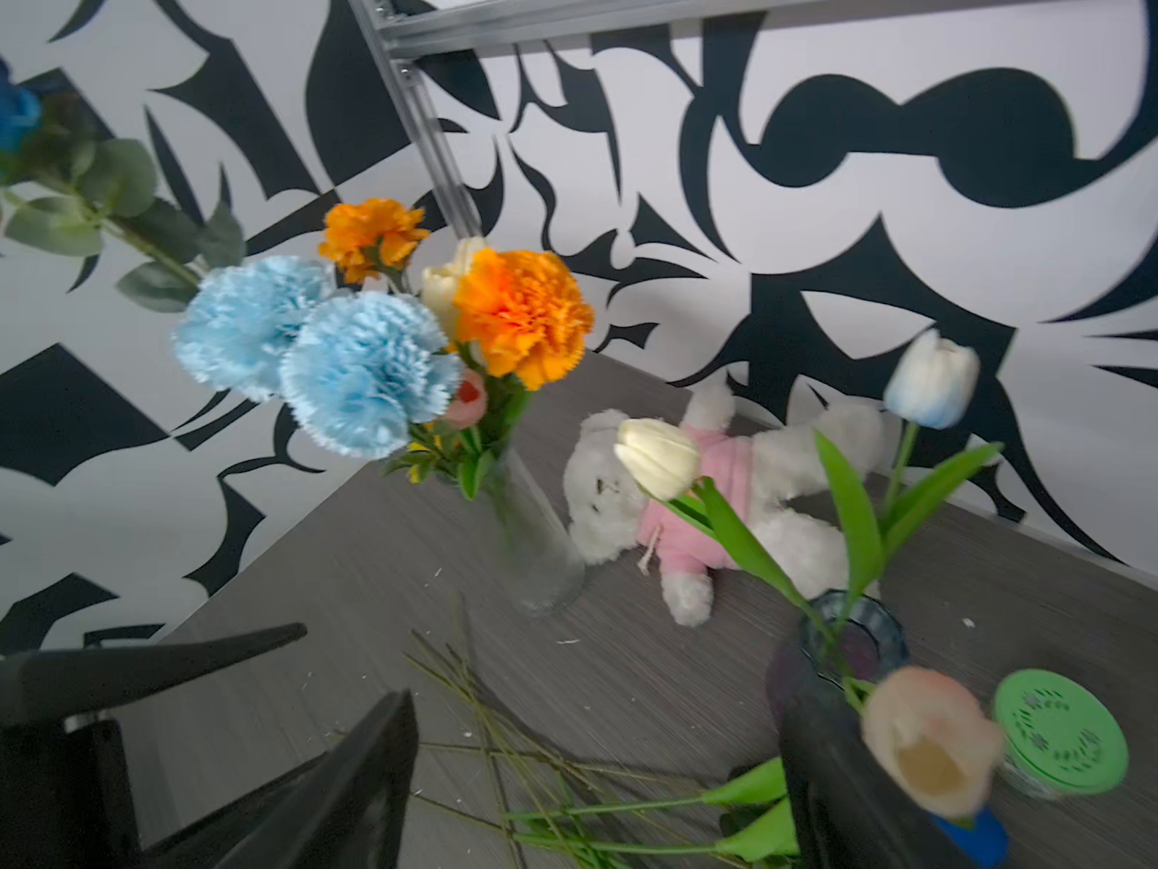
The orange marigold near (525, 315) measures 7 cm across.
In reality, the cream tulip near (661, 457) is 4 cm wide.
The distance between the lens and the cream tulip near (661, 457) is 23 cm.
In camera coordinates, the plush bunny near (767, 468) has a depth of 45 cm.
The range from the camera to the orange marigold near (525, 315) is 24 cm.
